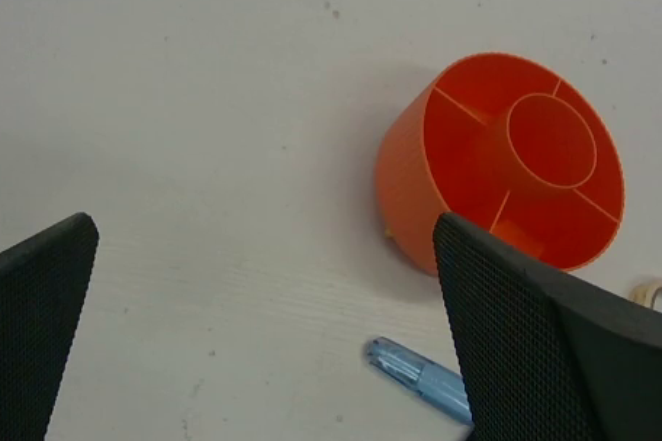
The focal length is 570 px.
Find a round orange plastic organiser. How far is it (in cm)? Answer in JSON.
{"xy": [501, 145], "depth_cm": 32.7}
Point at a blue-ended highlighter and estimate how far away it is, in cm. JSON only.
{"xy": [440, 388], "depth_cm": 37.1}
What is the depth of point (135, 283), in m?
0.368
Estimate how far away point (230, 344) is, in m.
0.367
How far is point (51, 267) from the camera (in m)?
0.120
